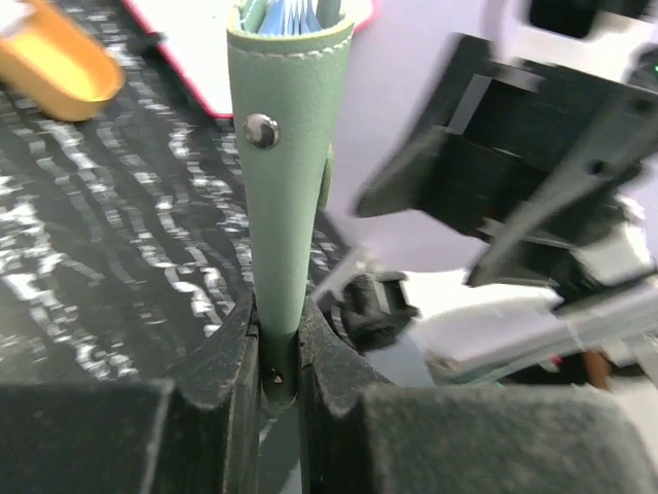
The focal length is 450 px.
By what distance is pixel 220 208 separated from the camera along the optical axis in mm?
586

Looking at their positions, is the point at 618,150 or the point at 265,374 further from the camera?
the point at 618,150

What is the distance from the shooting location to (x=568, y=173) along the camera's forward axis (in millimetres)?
211

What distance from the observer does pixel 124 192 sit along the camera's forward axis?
1.541 ft

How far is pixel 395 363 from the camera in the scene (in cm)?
75.8

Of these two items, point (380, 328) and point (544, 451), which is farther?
point (380, 328)

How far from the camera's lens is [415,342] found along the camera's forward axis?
2.832 ft

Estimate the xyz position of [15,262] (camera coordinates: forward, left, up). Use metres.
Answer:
(0.344, 0.261, -0.013)

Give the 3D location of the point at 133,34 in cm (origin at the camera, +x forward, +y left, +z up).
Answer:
(61.2, 28.2, 30.5)

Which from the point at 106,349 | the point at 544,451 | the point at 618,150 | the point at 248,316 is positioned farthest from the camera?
the point at 106,349

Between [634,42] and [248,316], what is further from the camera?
[634,42]

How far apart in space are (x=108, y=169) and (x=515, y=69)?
406 millimetres

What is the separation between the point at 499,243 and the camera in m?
0.19

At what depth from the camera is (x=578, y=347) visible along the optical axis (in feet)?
2.45

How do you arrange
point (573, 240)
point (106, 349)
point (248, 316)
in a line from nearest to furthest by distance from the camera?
point (248, 316)
point (573, 240)
point (106, 349)

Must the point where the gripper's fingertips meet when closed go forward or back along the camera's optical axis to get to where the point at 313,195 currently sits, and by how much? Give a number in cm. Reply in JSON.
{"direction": "back", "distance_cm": 6.0}

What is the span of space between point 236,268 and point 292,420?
19.5cm

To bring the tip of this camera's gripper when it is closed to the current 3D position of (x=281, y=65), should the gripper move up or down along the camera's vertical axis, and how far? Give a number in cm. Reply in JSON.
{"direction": "up", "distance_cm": 4.8}

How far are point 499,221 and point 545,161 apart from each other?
0.04 meters

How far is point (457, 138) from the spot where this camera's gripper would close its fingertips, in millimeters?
164

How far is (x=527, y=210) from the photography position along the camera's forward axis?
201 mm

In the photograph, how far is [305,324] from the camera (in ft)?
0.37

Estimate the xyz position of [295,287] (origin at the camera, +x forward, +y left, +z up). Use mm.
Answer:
(102, 8, -9)

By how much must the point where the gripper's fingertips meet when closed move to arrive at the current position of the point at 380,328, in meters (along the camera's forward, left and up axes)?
(0.364, -0.074, -0.074)

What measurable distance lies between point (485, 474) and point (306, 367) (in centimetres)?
5.9

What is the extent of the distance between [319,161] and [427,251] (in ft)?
2.50

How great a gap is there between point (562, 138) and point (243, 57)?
0.713 feet
